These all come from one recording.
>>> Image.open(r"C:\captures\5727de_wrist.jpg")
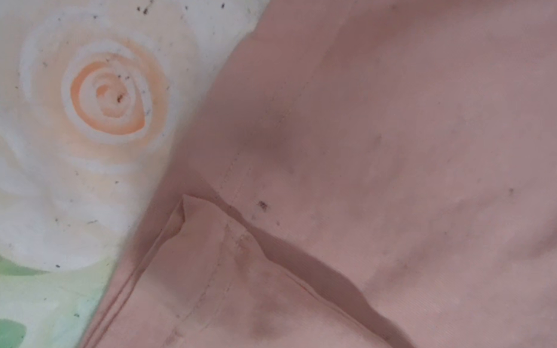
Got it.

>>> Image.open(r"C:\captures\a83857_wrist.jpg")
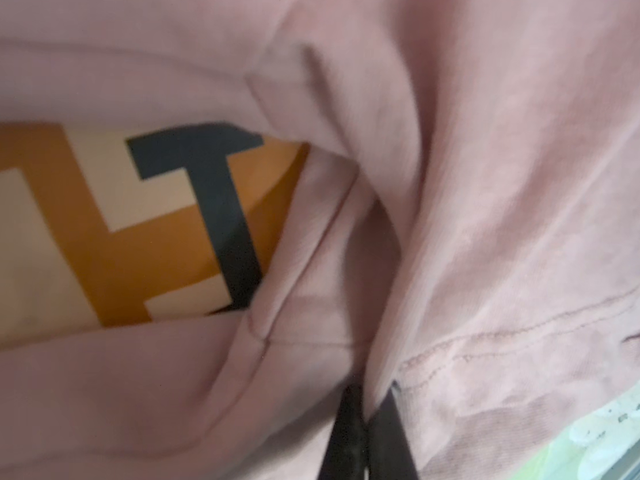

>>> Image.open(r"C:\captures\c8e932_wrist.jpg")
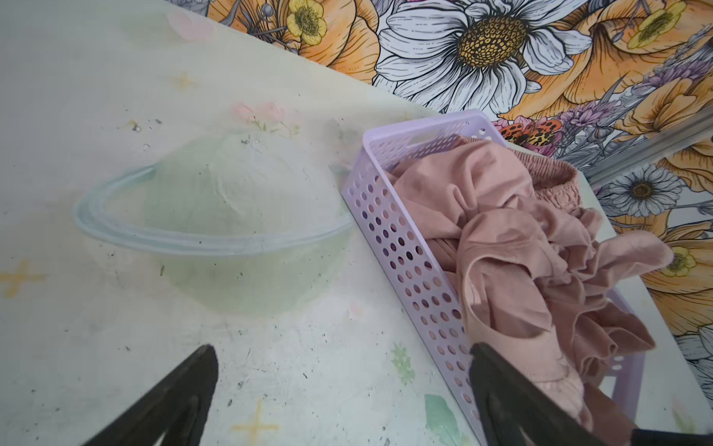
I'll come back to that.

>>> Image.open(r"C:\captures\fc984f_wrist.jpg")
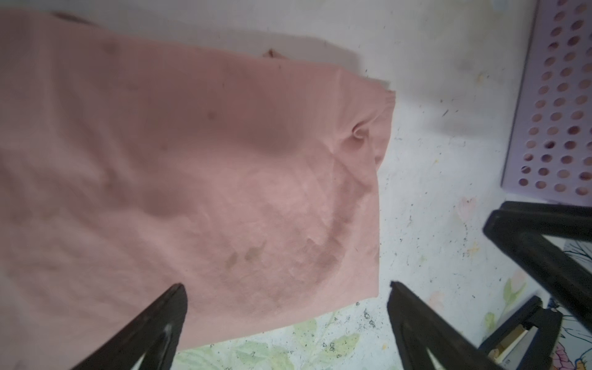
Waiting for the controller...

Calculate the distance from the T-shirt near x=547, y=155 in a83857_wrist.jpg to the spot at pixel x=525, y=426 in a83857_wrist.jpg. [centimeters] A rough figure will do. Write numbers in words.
Nine centimetres.
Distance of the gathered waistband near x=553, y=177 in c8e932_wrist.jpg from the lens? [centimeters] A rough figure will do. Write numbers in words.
Thirty-two centimetres.
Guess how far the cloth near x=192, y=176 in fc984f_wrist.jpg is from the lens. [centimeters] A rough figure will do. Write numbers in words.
Thirteen centimetres.
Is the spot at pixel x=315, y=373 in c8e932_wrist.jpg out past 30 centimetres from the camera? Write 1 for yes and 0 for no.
0
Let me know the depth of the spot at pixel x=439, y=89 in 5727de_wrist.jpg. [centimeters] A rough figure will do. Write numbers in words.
Sixteen centimetres.
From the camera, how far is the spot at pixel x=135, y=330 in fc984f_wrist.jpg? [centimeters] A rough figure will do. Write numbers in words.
Seven centimetres.
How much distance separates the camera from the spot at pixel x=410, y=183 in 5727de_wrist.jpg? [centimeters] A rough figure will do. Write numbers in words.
Sixteen centimetres.
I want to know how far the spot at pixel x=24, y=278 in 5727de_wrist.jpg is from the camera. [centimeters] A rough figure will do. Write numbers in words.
Thirteen centimetres.
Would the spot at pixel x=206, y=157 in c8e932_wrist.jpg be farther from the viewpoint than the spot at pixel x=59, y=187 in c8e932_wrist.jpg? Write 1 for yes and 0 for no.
1
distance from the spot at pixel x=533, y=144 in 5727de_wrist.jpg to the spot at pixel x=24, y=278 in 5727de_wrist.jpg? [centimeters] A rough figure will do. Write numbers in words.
Twenty centimetres.
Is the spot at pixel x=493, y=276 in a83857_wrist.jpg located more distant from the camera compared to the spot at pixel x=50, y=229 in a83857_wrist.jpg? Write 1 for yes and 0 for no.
1
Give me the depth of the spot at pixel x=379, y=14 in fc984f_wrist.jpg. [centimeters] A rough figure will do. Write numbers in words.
Nineteen centimetres.
